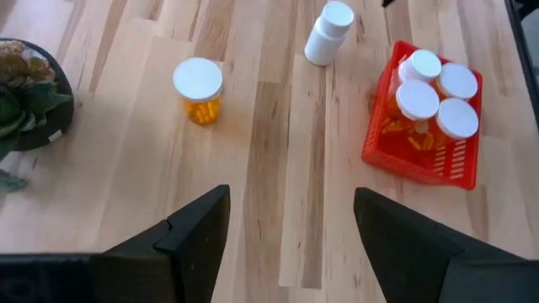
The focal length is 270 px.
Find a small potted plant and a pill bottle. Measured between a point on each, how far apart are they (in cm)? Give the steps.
Small potted plant: pixel (36, 95), depth ≈ 21.4 cm
Pill bottle: pixel (197, 72), depth ≈ 25.4 cm
Offset in the image plane ≈ 12.1 cm
Depth offset = 25.4 - 21.4 = 4.0 cm
Total distance = √(offset in the image plane² + depth offset²) = √(12.1² + 4.0²) = 12.7 cm
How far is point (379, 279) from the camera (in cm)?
8.8
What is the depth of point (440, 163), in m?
0.319
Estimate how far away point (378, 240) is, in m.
0.088
